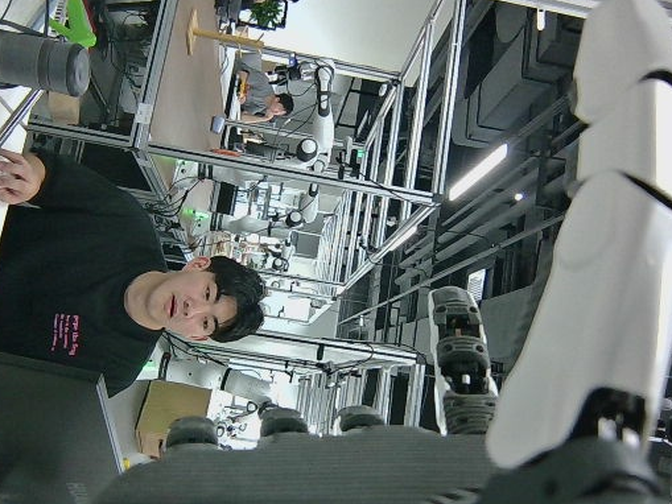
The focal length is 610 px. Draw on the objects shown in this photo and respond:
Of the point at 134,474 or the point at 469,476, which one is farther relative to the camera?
the point at 469,476

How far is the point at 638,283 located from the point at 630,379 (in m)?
0.017

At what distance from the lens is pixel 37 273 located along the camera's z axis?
4.355 ft

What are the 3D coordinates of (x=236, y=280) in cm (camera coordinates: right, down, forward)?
(-22.1, 6.4, 136.0)

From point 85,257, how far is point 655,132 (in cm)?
138.6

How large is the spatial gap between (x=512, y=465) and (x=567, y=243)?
0.148ft

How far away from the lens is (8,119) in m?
1.070

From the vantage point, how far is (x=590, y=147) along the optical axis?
5.16 inches

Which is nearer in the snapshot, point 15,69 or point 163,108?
point 15,69

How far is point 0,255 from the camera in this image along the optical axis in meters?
1.319

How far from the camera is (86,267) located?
1.357m

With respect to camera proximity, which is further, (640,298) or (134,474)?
(134,474)

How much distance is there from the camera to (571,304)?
11.6 cm

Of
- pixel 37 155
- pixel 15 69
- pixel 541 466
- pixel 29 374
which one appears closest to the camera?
pixel 541 466

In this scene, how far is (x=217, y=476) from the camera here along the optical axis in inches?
6.06

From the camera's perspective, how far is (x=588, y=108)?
0.143 m

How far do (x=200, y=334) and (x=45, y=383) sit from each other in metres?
0.849

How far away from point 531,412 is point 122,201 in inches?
56.84

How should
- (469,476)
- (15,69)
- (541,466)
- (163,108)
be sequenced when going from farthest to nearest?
(163,108) > (15,69) > (469,476) > (541,466)

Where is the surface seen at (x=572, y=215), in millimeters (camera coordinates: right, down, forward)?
(48, -7, 126)

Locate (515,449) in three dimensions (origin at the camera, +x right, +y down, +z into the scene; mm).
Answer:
(33, 36, 112)

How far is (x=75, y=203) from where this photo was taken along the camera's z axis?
1.362 metres

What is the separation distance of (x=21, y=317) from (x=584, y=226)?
1.413 m
